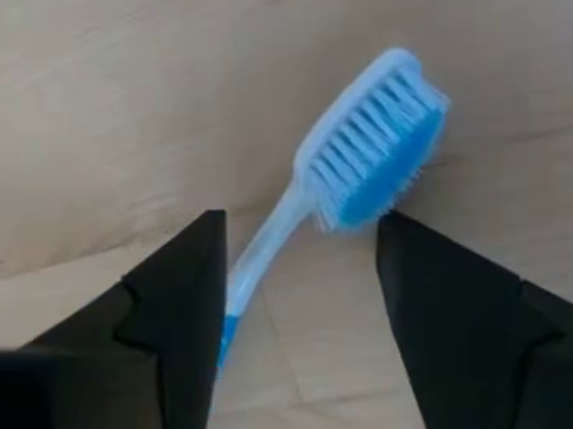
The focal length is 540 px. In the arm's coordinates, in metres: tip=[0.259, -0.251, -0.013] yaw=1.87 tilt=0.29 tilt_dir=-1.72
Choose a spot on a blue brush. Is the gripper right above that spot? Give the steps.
Blue brush: at (364, 153)
Going straight down, the gripper lands at: (311, 233)
Offset right in the picture ≈ 0.010 m
Offset up in the picture ≈ 0.019 m
Picture right, in the arm's axes = (cos(yaw), sin(yaw)) = (cos(1.87), sin(1.87)) = (-0.295, 0.956)
Picture up, in the arm's axes = (-sin(yaw), cos(yaw)) = (-0.956, -0.295)
Move = offset right · picture right + offset up · picture up = 0.010 · (-0.295, 0.956) + 0.019 · (-0.956, -0.295) = (-0.021, 0.004) m
New position = tip + move = (0.259, -0.251) + (-0.021, 0.004) = (0.238, -0.247) m
Length of the move = √((-0.021)² + 0.004²) = 0.021 m
Lined up (within 0.02 m)? 0.021 ≥ 0.02, so no
